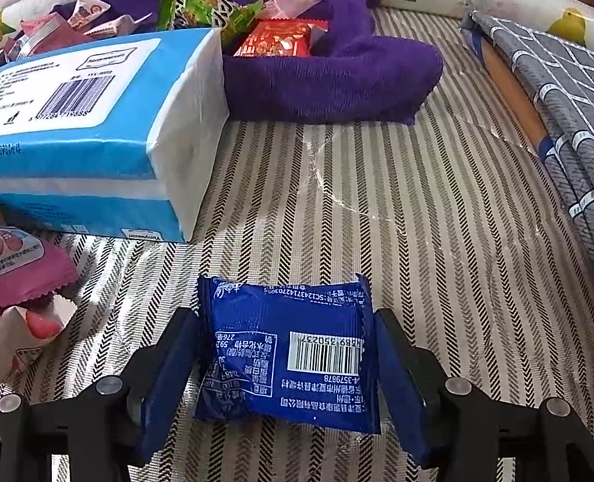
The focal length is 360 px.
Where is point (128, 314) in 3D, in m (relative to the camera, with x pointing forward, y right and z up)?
(0.127, -0.065, -0.029)

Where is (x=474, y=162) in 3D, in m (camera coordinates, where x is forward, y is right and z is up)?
(0.178, 0.099, 0.042)

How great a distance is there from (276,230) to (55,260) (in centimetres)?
9.6

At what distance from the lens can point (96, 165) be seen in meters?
0.107

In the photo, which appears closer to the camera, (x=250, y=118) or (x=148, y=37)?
(x=148, y=37)

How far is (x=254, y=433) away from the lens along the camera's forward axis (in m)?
0.104

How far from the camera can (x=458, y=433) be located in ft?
0.200

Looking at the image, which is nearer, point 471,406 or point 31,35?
point 471,406

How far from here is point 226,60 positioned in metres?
0.165

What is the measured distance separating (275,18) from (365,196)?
0.555 feet

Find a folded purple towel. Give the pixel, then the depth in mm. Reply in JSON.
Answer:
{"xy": [336, 79], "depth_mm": 166}

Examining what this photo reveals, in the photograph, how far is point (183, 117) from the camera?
11.8cm

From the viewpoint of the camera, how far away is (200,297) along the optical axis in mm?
120

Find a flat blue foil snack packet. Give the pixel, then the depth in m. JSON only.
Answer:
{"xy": [287, 353], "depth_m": 0.108}

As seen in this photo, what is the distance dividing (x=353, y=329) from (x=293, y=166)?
0.093 m

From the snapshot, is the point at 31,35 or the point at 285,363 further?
the point at 31,35

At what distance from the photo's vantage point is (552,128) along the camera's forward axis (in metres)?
0.167

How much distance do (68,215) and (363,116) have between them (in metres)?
0.157

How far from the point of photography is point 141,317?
0.126m
